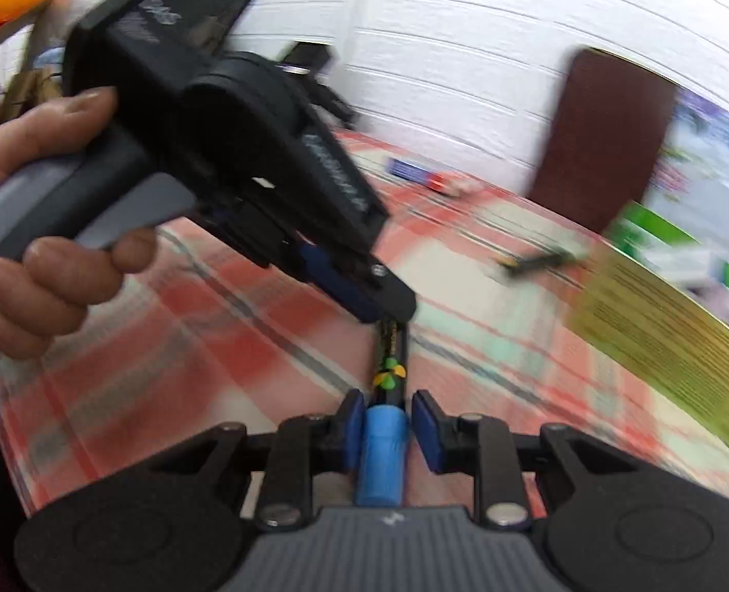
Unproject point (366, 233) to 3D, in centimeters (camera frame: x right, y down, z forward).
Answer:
(0.0, -2.0, 12.0)

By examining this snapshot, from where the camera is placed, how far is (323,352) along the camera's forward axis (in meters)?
0.180

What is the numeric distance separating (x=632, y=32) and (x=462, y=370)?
52.1 cm

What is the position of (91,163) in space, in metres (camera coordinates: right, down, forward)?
(-0.086, -0.042, 0.092)

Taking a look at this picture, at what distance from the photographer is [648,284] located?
185 millimetres

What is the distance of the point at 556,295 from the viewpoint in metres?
0.265

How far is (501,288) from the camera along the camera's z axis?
10.24 inches

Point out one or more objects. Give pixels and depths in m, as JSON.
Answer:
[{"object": "blue cap", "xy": [380, 453], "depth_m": 0.109}, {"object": "green box", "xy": [693, 338], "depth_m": 0.169}, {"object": "blue-capped marker", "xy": [389, 347], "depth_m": 0.167}]

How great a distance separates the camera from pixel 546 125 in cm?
45.1

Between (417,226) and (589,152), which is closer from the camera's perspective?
(417,226)

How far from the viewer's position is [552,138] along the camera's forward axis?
17.73 inches

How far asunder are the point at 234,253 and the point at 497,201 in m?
0.327

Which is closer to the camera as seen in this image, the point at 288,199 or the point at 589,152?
the point at 288,199

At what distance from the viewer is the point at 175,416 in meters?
0.132

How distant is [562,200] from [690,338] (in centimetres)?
34.9

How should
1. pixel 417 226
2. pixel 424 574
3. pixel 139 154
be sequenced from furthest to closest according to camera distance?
1. pixel 417 226
2. pixel 139 154
3. pixel 424 574

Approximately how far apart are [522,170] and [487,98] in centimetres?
12.2

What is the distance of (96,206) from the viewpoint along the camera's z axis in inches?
3.72
